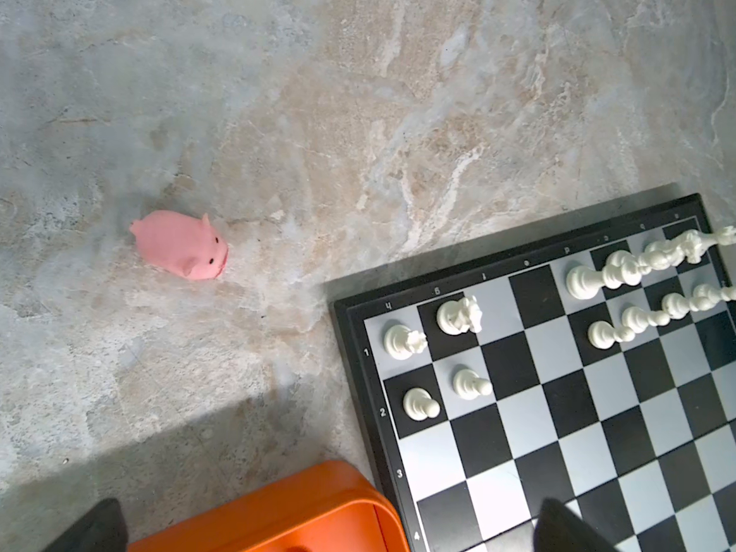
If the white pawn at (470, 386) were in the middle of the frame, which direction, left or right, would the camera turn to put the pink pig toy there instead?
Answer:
Left.
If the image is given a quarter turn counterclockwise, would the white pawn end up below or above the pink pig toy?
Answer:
Above.
